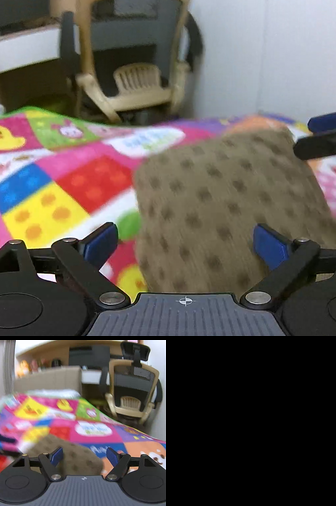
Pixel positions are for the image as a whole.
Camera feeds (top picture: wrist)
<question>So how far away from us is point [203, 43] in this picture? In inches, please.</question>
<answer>Approx. 39.8 in</answer>
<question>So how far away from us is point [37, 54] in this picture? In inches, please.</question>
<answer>Approx. 39.6 in</answer>
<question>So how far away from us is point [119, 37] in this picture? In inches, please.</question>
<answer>Approx. 34.3 in</answer>
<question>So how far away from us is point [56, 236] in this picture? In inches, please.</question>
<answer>Approx. 10.2 in</answer>
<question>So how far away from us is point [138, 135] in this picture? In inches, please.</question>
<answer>Approx. 18.3 in</answer>
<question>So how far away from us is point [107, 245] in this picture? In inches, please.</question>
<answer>Approx. 4.7 in</answer>
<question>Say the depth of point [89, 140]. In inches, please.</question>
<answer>Approx. 28.2 in</answer>
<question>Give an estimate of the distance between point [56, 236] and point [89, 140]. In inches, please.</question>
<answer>Approx. 19.6 in</answer>
